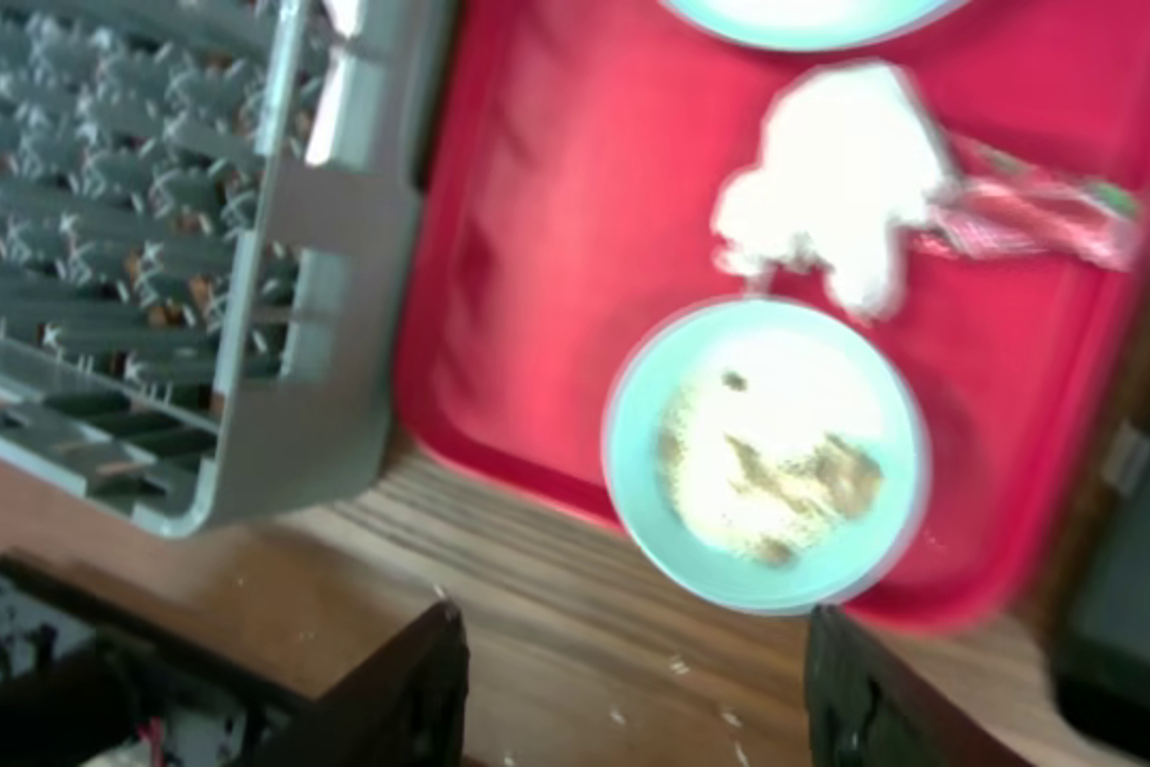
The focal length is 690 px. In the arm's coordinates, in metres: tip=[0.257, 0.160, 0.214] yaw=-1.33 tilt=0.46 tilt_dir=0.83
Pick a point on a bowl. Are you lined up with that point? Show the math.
Bowl: at (842, 565)
Spot straight below the gripper: (768, 439)
Offset right in the picture ≈ 0.032 m
Offset up in the picture ≈ -0.051 m
Picture right, in the arm's axes = (cos(yaw), sin(yaw)) = (cos(-1.33), sin(-1.33)) = (0.238, -0.971)
Picture up, in the arm's axes = (-sin(yaw), cos(yaw)) = (0.971, 0.238)
Move = offset right · picture right + offset up · picture up = 0.032 · (0.238, -0.971) + (-0.051) · (0.971, 0.238) = (-0.042, -0.043) m
New position = tip + move = (0.257, 0.160) + (-0.042, -0.043) = (0.215, 0.117) m
Length of the move = √((-0.042)² + (-0.043)²) = 0.060 m
Lined up (within 0.02 m)? 0.060 ≥ 0.02, so no
